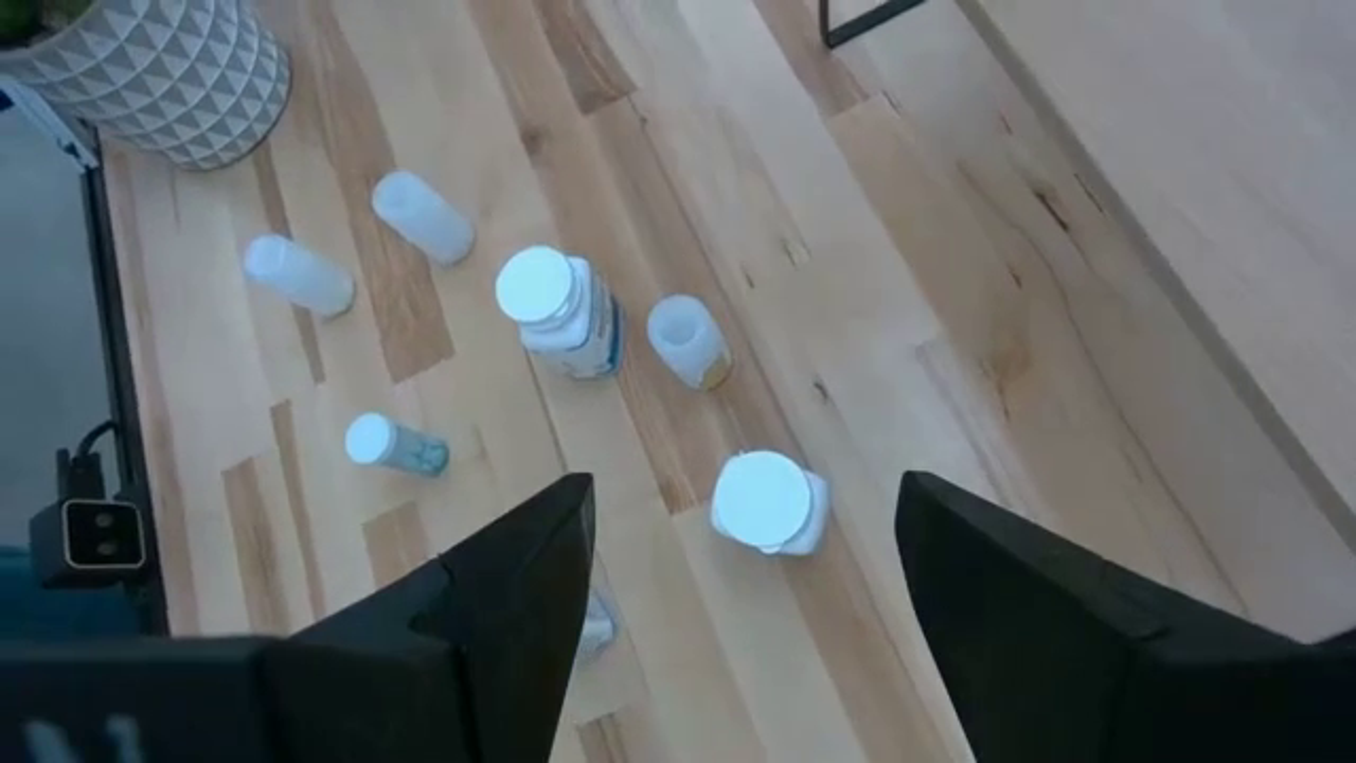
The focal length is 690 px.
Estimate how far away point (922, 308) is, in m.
0.371
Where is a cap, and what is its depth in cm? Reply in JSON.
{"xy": [759, 501], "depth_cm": 28.2}
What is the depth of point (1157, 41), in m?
0.227
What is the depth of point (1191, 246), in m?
0.209
